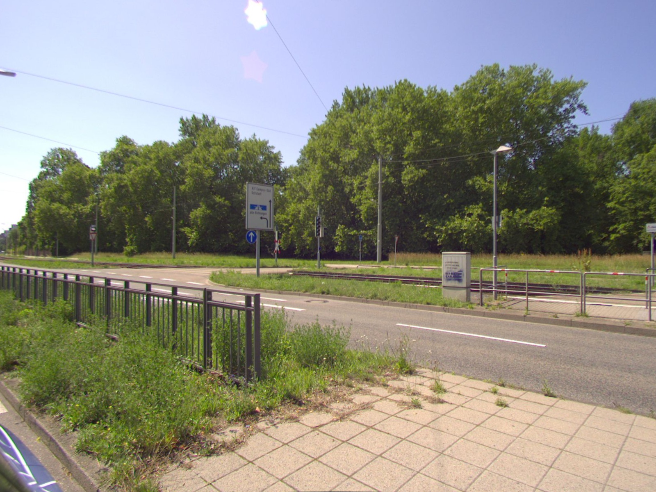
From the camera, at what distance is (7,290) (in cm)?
1105

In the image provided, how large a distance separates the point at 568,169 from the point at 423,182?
52.4 ft

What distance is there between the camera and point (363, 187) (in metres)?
50.9

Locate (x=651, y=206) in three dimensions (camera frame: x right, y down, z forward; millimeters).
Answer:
(31837, -3783, 39376)

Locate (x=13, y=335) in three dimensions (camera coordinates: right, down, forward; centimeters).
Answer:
(-498, 137, 662)

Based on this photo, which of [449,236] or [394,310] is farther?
[449,236]

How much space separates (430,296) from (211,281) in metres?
12.1

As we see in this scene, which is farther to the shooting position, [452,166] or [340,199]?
[340,199]

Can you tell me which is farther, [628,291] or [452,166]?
[452,166]

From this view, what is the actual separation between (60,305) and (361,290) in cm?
919

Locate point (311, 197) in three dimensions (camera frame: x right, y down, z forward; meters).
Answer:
(-2.14, -6.17, 54.05)

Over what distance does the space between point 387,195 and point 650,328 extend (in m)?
39.8

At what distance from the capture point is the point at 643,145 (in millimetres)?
55234

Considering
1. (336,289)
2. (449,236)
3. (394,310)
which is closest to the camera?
(394,310)

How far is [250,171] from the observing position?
73.2 meters

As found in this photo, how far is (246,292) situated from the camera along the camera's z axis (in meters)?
17.5

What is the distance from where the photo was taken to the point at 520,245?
4194 cm

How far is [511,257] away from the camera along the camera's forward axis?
42626 millimetres

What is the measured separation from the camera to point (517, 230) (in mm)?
41169

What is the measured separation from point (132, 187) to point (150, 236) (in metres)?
8.85

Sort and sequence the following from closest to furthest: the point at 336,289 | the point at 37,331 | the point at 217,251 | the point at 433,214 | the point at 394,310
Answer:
the point at 37,331 → the point at 394,310 → the point at 336,289 → the point at 433,214 → the point at 217,251

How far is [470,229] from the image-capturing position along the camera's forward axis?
1623 inches

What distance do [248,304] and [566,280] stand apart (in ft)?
47.7
